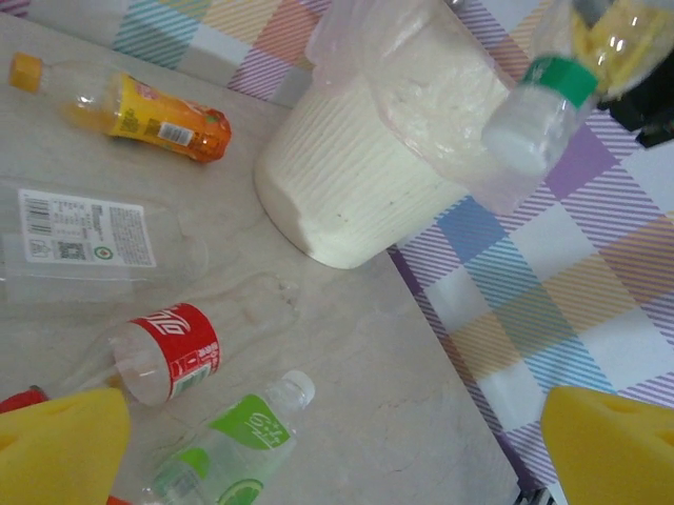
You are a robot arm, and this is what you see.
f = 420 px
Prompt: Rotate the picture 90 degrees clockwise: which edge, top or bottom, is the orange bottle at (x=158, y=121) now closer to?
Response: Top

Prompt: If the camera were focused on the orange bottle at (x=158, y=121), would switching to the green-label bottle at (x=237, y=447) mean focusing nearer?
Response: Yes

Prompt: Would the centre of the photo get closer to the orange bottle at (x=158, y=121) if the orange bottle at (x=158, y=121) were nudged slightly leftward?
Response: No

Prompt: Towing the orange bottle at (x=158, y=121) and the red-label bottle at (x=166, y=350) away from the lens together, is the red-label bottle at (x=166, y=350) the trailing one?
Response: Yes

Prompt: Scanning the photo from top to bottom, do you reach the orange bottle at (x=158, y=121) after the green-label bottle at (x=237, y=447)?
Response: No

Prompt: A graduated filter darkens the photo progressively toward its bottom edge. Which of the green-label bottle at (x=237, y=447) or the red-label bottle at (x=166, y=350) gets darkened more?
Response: The green-label bottle

